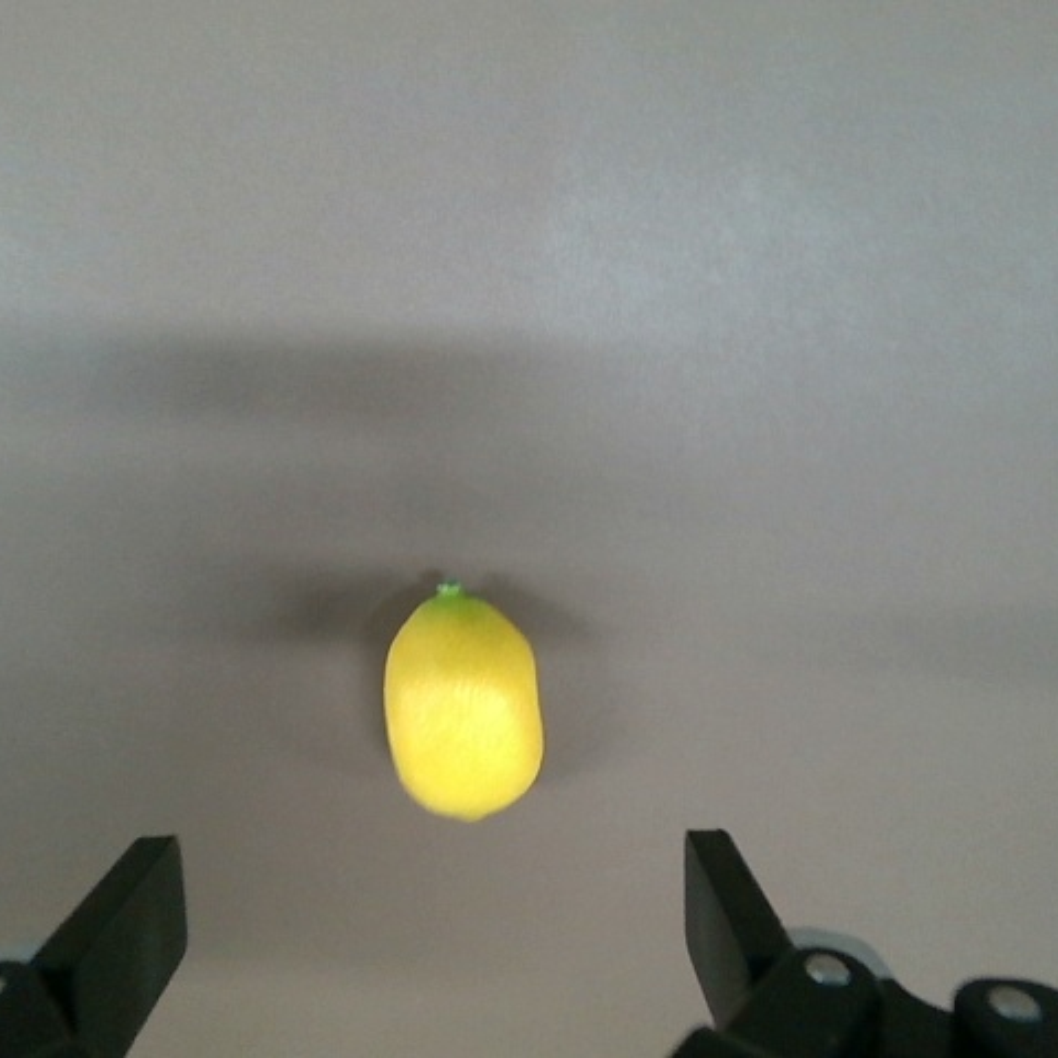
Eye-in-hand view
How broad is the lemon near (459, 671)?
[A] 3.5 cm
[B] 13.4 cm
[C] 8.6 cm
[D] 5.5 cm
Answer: D
